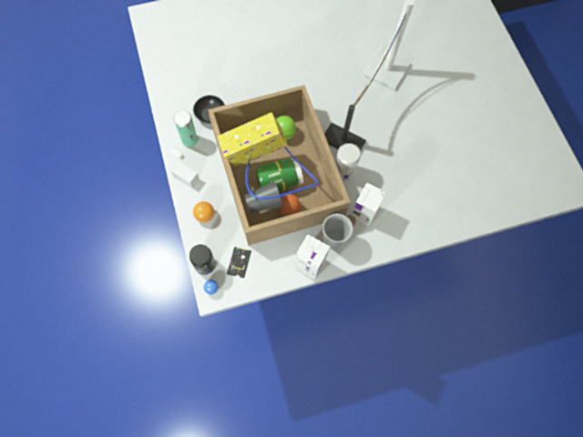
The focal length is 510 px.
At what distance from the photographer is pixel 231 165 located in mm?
1559

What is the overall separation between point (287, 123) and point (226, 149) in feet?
0.788

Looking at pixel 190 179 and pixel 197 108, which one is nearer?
pixel 190 179

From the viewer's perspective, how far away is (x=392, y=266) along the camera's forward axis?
2.107 meters

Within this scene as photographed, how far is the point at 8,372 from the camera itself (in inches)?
75.46

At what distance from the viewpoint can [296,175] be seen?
4.822ft

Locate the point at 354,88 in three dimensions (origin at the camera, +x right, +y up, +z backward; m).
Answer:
(0.208, 0.427, -1.671)

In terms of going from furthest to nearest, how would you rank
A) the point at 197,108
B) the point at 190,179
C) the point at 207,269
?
the point at 197,108
the point at 190,179
the point at 207,269

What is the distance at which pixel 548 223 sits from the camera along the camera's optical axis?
219.4 cm

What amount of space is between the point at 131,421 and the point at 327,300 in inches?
34.20

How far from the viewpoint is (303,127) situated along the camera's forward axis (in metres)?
1.611

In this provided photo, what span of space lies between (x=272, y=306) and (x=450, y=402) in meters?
0.767

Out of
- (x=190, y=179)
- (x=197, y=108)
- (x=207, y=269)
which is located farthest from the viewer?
(x=197, y=108)

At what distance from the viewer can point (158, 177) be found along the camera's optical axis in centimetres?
221.5

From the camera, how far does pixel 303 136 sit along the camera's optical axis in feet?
5.253

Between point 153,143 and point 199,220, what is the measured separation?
37.41 inches

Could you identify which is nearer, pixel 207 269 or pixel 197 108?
pixel 207 269

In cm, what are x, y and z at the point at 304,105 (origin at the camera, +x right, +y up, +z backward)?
(4.0, 34.7, -155.1)

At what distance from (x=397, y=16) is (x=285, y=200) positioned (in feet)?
2.709

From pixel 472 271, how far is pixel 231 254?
113.0 cm

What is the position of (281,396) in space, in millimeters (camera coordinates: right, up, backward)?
(-40, -674, -1918)

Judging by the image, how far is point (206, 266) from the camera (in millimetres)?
1360
